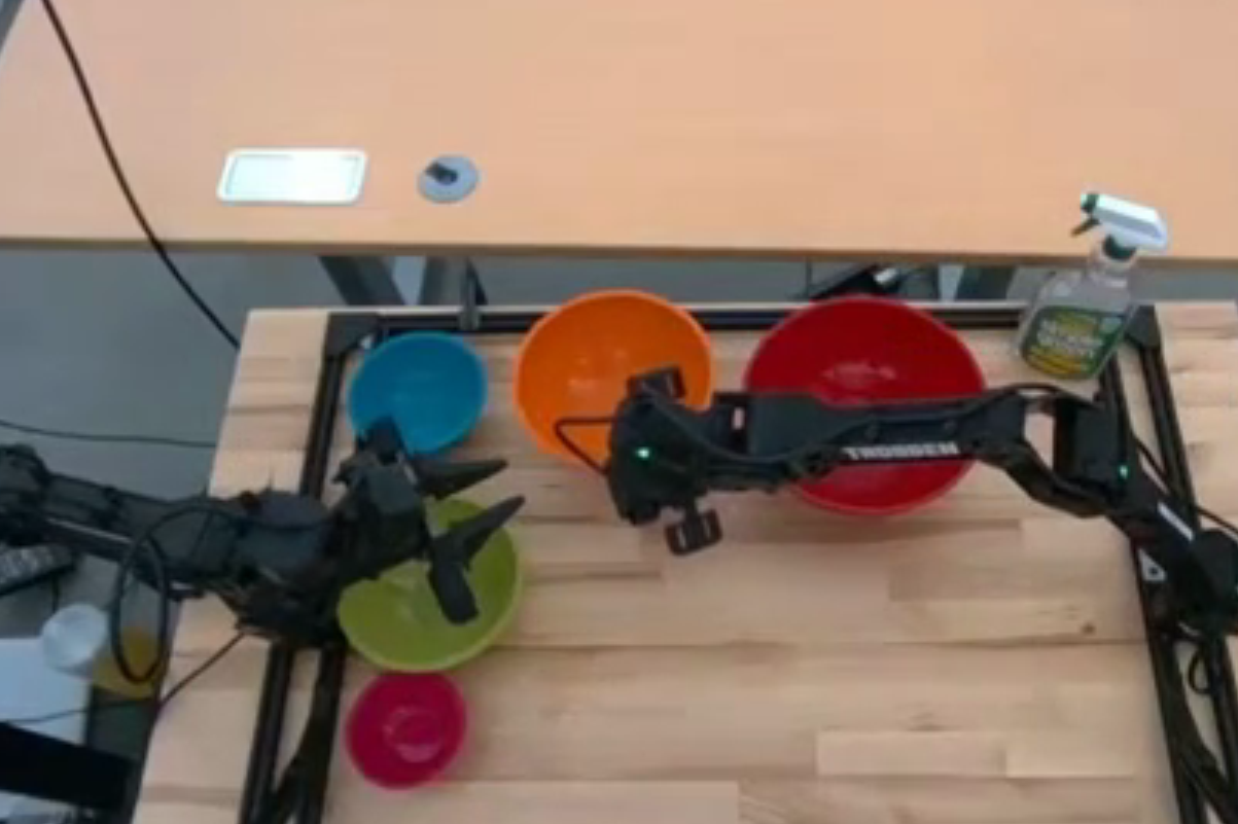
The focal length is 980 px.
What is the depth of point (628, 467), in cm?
90.6
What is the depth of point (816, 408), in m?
0.80
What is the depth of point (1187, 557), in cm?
86.4
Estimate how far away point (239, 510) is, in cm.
72.6
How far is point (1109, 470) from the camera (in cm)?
74.0
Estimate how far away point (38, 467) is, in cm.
80.2
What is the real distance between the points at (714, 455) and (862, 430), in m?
0.13
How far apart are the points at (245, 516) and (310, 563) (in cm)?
5.8
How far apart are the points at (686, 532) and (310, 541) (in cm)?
35.3
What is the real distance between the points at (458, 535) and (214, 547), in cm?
18.9
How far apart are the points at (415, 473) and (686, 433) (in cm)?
23.7
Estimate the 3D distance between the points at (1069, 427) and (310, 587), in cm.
61.9
